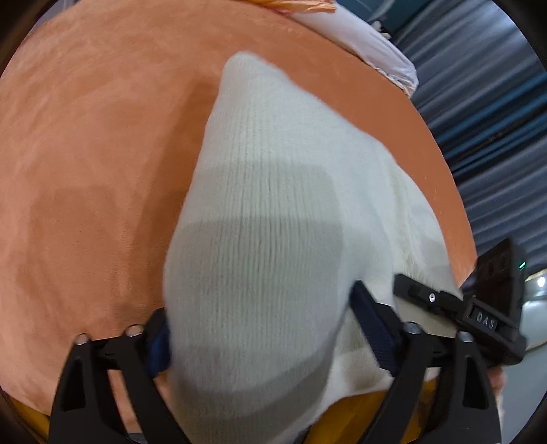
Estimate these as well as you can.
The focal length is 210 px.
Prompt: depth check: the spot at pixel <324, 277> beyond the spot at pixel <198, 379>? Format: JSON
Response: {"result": true}

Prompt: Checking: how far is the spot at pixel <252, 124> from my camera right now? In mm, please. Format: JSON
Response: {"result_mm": 105}

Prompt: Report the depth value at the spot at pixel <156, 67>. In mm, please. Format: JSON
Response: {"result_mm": 168}

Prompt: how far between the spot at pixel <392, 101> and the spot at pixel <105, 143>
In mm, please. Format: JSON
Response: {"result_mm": 804}

